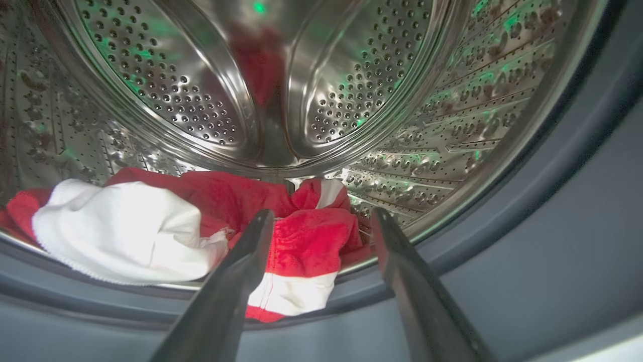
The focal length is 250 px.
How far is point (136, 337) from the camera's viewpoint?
130mm

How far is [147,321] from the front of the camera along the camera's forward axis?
13.7 centimetres
